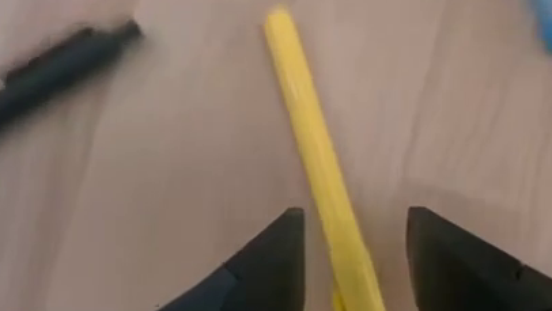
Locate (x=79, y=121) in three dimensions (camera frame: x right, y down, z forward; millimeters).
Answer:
(-58, -10, 137)

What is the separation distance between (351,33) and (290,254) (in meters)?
0.08

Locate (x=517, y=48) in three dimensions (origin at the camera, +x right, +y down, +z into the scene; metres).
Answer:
(0.079, -0.035, 0.139)

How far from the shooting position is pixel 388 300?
133 millimetres

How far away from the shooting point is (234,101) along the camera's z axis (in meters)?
0.14

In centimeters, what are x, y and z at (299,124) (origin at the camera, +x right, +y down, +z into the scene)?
(0.7, -0.9, 13.0)

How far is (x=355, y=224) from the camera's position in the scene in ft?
0.42

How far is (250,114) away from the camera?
5.39 inches

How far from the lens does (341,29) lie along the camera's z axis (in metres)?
0.14

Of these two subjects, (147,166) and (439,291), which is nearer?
(439,291)

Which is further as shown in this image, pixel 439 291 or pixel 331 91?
pixel 331 91

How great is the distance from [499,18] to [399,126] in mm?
50

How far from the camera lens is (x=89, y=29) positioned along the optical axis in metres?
0.14

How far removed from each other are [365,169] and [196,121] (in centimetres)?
5.3

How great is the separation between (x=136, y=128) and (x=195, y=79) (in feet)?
0.07

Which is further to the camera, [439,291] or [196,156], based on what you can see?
[196,156]

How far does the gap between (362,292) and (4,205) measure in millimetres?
106

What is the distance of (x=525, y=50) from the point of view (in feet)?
0.46

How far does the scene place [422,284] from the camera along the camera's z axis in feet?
0.30

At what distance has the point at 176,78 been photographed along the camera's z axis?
13.8cm

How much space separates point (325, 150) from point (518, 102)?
0.07m
